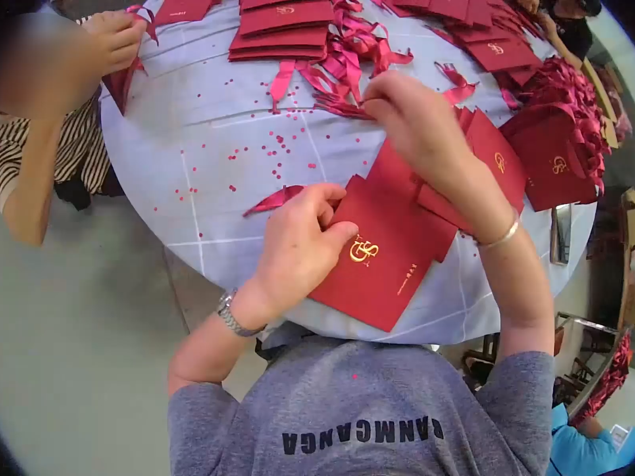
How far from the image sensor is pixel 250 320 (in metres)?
0.209

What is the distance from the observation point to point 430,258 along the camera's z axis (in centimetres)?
28.2

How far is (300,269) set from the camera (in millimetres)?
204

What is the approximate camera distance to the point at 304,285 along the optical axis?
0.208 m

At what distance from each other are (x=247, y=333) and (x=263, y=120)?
251 mm

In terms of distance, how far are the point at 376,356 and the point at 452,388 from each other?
0.109m

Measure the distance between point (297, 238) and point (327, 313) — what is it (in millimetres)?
120

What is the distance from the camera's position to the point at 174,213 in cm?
27.4

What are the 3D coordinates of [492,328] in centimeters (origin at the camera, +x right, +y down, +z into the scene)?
(28.1, 14.3, 29.5)

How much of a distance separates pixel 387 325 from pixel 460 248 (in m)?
0.142

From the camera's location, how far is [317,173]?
284 mm

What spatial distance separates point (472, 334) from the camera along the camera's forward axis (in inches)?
11.48

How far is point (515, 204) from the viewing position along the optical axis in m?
0.259

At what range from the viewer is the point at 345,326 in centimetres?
28.0

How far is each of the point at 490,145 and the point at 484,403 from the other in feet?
1.059

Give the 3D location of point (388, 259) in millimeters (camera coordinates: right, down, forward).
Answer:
(82, 24, 273)

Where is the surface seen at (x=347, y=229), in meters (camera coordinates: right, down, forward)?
(0.030, -0.009, 0.244)

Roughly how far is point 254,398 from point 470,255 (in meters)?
0.331
